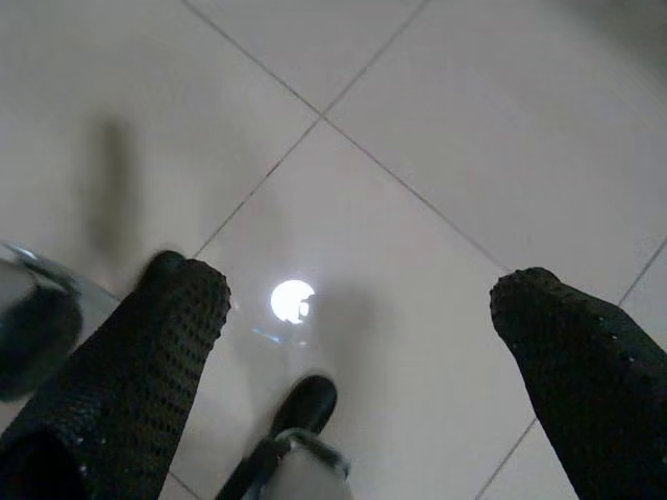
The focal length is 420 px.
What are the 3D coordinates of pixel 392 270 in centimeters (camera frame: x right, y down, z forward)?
(9.3, 4.2, 62.7)

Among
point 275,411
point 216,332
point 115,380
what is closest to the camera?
point 115,380

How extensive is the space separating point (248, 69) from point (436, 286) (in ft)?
1.45

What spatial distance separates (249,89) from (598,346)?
0.66 meters

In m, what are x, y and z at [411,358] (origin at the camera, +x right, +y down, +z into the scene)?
(0.118, 0.169, 0.608)

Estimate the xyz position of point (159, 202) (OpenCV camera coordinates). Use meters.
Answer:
(-0.249, -0.057, 0.622)

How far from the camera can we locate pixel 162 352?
2.83 inches

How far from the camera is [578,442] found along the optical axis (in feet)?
0.24

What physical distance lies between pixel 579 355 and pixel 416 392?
0.57 m

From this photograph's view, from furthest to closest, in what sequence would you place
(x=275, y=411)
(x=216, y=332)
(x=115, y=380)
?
(x=275, y=411), (x=216, y=332), (x=115, y=380)

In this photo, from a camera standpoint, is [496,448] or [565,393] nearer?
[565,393]

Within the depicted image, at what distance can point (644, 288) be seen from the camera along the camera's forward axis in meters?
0.64

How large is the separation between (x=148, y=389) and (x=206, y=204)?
0.58 m

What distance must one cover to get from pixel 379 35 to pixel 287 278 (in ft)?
1.36

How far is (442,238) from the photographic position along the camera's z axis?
638 mm

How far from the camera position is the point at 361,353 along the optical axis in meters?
0.60

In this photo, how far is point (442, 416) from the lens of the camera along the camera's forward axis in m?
0.60

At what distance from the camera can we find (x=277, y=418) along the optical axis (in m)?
0.58

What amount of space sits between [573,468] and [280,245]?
0.56 metres

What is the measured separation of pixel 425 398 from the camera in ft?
1.98

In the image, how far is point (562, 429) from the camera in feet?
0.25

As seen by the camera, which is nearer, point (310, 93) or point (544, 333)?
point (544, 333)

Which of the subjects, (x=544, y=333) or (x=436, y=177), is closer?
(x=544, y=333)
